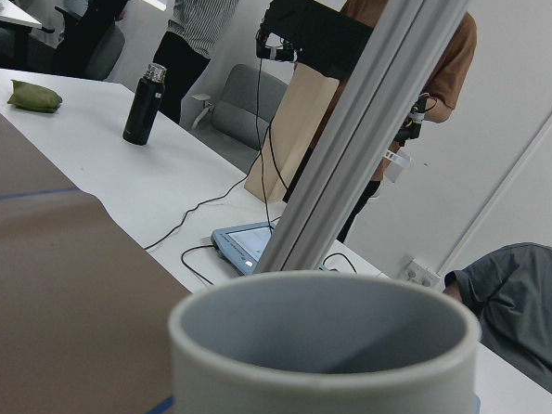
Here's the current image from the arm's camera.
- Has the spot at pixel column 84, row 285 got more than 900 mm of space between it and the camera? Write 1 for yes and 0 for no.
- 0
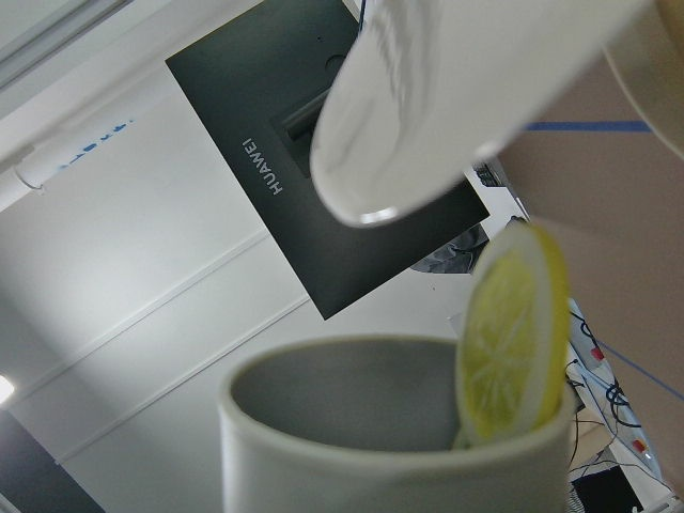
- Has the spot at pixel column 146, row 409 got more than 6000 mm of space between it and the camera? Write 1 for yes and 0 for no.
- 0
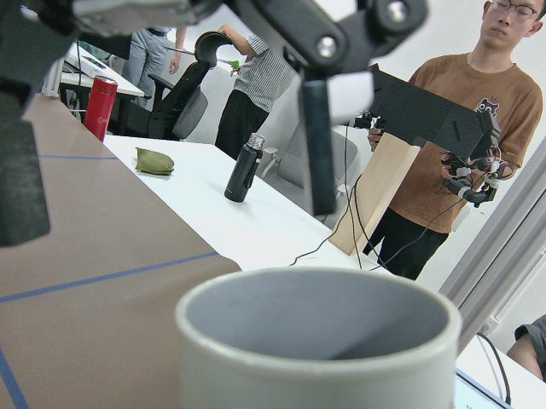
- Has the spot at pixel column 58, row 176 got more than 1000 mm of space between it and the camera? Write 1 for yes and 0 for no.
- 0
